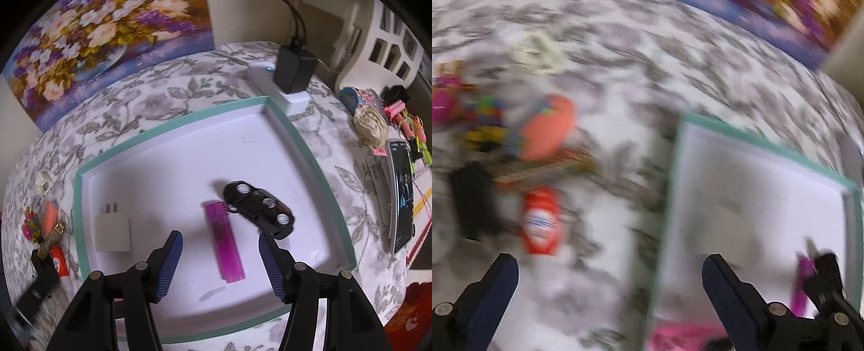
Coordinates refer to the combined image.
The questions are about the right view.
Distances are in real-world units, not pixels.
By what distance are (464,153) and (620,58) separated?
7.66 inches

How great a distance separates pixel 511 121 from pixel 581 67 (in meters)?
0.097

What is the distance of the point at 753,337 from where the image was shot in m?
0.065

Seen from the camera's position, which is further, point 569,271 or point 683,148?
point 683,148

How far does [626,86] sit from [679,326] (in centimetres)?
23.2

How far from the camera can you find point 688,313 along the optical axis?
18.8cm

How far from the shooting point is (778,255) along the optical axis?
0.231 metres

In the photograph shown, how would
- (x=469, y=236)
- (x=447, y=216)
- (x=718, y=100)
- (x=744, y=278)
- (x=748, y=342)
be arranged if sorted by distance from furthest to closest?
(x=718, y=100)
(x=744, y=278)
(x=447, y=216)
(x=469, y=236)
(x=748, y=342)

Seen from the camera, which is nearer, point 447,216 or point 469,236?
point 469,236

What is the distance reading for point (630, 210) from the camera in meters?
0.210

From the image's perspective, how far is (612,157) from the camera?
0.731ft

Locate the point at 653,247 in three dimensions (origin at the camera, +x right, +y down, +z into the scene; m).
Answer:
(0.005, 0.059, 0.204)

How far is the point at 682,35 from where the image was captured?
0.316m

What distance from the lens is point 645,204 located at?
0.215 metres

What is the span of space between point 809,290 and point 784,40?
0.411m

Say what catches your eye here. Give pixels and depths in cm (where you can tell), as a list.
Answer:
- colourful bead toy (488,122): 16.9 cm
- pink toy (682,342): 14.2 cm
- red tube (540,222): 16.9 cm
- tray (668,236)
- black adapter (474,200): 14.3 cm

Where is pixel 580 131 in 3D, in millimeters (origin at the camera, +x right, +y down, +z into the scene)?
(-61, -41, 224)

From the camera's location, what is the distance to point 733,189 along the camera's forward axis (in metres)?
0.241
